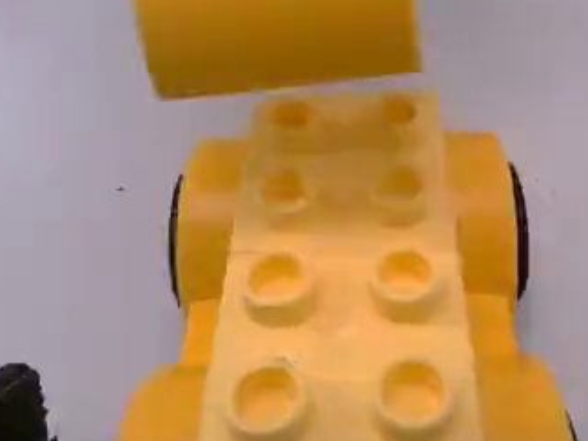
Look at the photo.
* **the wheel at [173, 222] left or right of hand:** Left.
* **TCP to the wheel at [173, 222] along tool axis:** 0.035 m.
